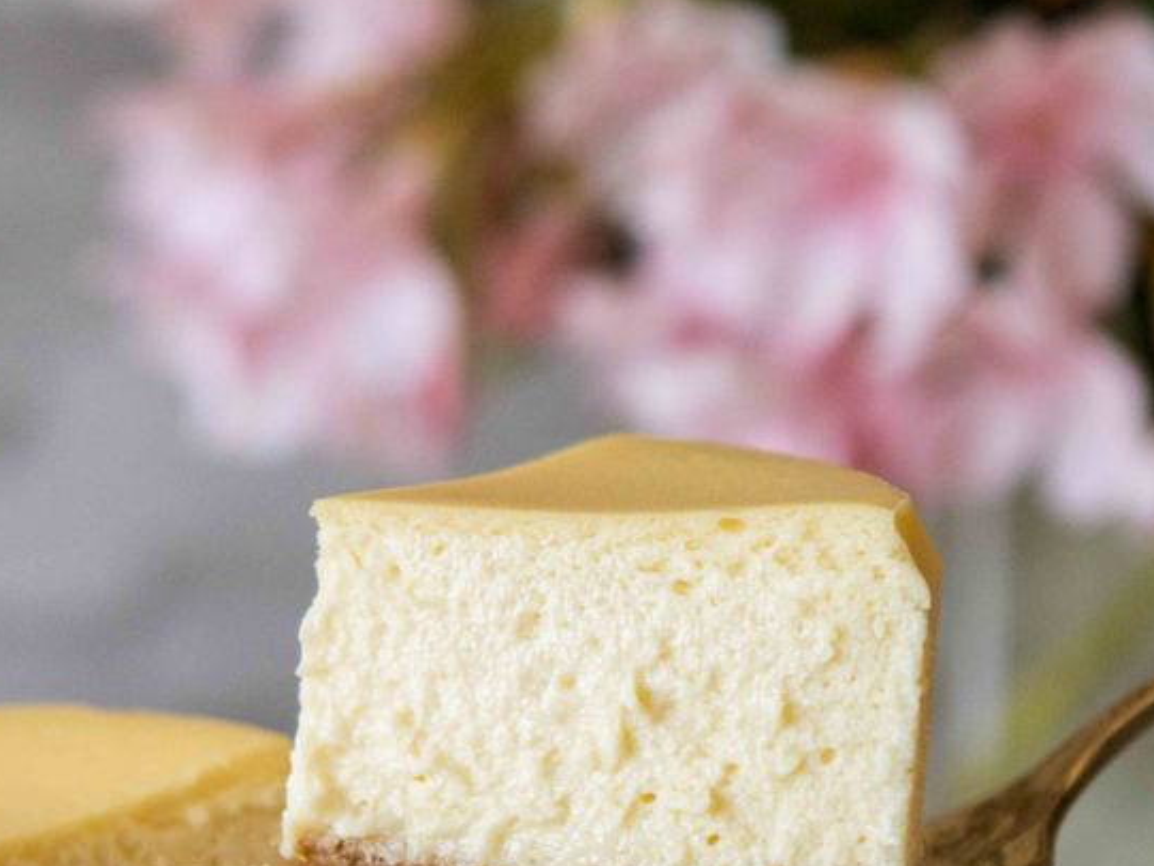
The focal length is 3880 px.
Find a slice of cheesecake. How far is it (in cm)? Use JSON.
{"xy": [623, 715], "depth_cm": 47.8}
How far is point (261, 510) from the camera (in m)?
0.974
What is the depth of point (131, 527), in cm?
96.4
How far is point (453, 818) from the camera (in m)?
0.486
